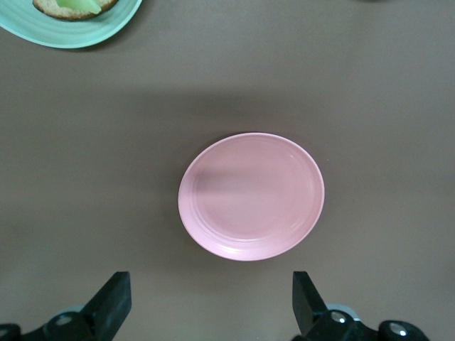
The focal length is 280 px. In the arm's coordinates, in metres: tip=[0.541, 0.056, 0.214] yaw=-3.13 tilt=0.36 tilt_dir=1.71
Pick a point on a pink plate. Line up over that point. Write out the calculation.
Pink plate: pixel (250, 196)
Where the gripper would land: (213, 152)
Error right in the picture: about 0.050 m
Error up in the picture: about -0.074 m
Picture right, in the arm's axes = (cos(yaw), sin(yaw)) = (cos(-3.13), sin(-3.13)) = (-1.000, -0.012)
Picture up, in the arm's axes = (-sin(yaw), cos(yaw)) = (0.012, -1.000)
Move = error right * picture right + error up * picture up = 0.050 * (-1.000, -0.012) + (-0.074) * (0.012, -1.000) = (-0.051, 0.073) m
Target = tip + move = (0.541, 0.056) + (-0.051, 0.073) = (0.490, 0.129) m
Length of the move = sqrt((-0.051)^2 + 0.073^2) = 0.089 m
Lined up already (within 0.02 m)? 0.089 >= 0.02, so no
